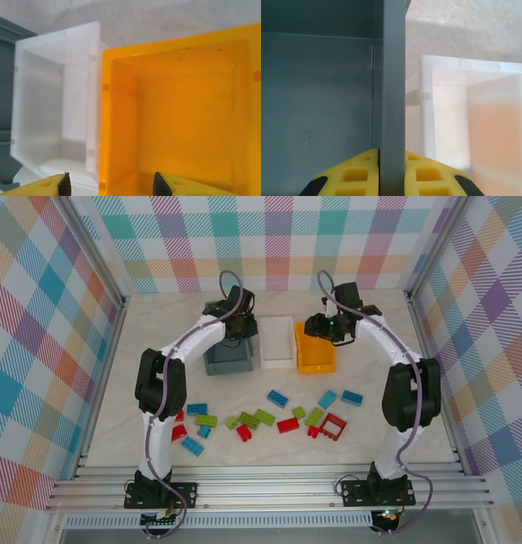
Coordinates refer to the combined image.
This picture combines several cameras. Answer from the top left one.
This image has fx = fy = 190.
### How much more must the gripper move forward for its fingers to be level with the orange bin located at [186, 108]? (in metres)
0.119

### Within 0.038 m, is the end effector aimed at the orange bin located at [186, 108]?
No.

